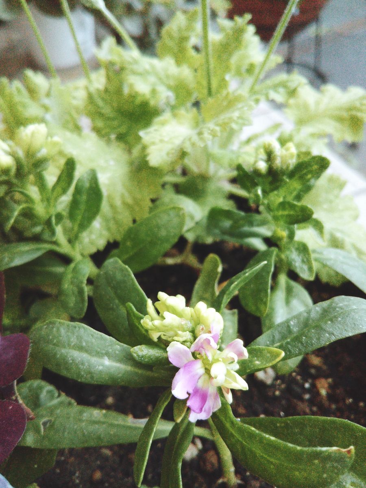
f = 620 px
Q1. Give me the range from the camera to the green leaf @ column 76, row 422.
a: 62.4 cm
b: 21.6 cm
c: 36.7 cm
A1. b

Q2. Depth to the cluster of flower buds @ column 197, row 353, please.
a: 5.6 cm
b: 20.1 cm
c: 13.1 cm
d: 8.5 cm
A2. b

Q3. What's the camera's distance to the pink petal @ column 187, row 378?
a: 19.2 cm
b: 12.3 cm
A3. a

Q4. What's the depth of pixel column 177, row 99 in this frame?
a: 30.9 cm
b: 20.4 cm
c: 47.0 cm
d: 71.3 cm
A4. a

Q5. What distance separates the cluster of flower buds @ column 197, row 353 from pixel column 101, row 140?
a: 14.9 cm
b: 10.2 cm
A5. a

